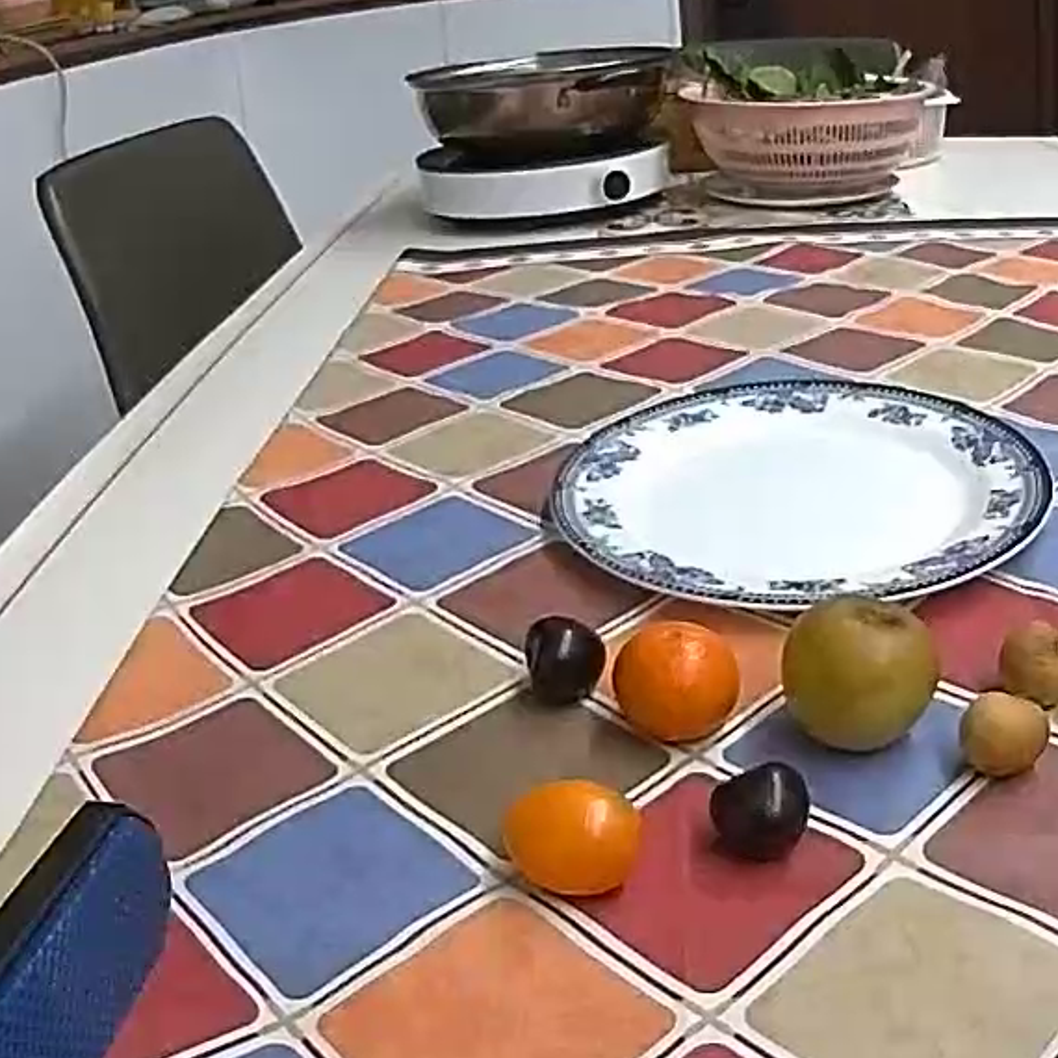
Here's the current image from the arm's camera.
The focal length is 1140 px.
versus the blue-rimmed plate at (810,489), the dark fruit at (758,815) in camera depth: closer
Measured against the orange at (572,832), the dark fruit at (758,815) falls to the right in the image.
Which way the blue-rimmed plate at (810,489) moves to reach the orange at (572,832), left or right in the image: left.
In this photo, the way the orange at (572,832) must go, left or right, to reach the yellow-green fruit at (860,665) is right.
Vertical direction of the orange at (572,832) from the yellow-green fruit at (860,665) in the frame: down
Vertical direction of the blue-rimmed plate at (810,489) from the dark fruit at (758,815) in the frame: up
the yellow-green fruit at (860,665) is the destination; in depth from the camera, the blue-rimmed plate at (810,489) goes closer
